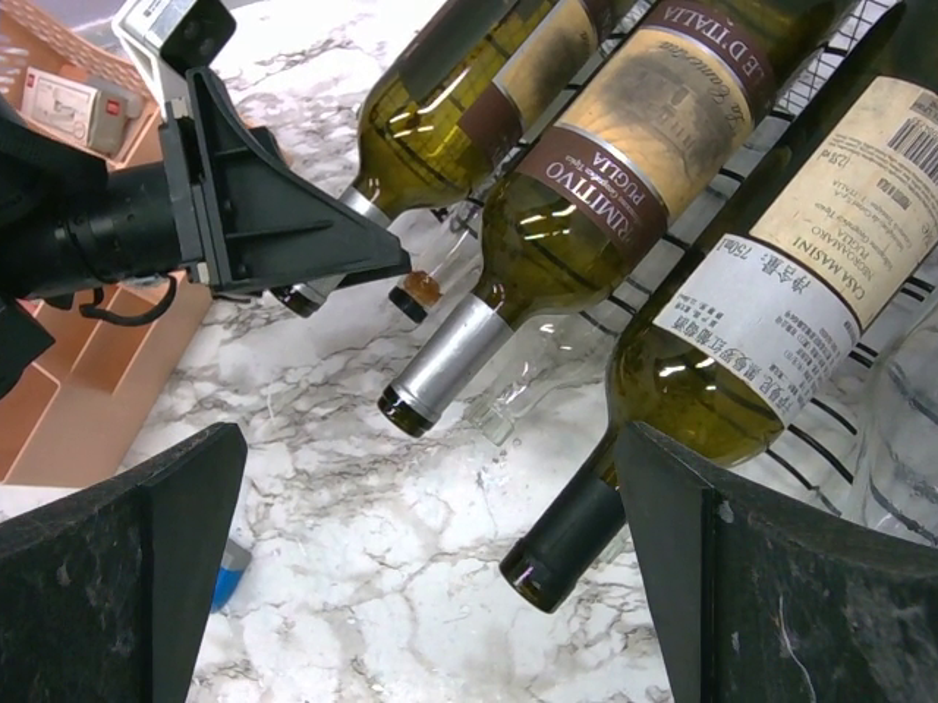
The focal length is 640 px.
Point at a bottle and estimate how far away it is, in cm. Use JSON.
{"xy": [918, 117], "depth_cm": 22.5}
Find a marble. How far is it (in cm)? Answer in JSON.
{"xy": [374, 614], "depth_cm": 43.1}
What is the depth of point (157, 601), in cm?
10.4
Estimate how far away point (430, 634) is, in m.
0.42
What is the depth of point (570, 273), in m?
0.28
